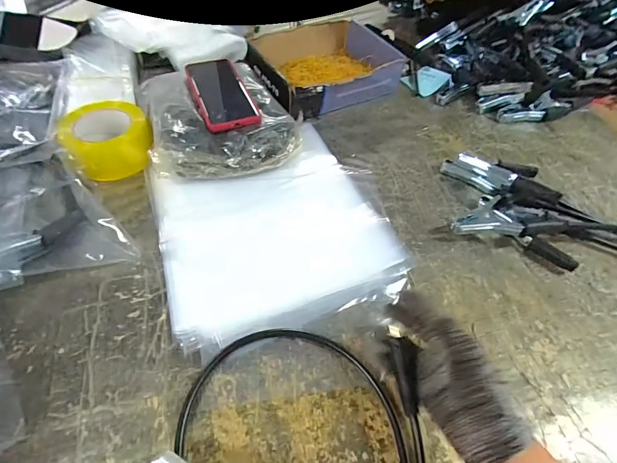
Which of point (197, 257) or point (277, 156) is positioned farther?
point (277, 156)

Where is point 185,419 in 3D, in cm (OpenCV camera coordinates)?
(-11.7, 17.9, 34.1)

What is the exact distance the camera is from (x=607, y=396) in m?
0.381

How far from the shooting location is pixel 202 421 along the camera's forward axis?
1.137 ft

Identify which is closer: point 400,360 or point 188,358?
point 400,360

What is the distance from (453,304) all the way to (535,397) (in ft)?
0.401

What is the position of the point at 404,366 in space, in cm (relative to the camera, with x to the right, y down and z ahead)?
(9.1, 12.9, 34.1)

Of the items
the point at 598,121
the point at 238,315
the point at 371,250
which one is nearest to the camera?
the point at 238,315

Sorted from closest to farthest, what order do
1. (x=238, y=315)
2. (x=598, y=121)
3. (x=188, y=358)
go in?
(x=188, y=358) → (x=238, y=315) → (x=598, y=121)

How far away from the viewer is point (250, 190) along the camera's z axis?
52.4cm

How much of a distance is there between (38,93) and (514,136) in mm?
811

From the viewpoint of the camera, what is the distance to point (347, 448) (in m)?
0.341

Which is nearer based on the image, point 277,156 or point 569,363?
point 569,363

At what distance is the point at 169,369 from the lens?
1.221 ft

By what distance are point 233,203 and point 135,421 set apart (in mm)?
283

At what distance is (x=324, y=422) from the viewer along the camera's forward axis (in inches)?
13.90

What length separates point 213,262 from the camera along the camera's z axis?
45.3 centimetres

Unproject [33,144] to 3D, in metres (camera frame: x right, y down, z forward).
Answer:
(-0.353, -0.111, 0.459)

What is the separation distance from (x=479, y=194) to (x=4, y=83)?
0.788 m

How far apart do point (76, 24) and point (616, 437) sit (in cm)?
98.2

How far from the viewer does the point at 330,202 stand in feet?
1.719

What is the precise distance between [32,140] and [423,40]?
0.753 meters

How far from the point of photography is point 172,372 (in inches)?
14.57
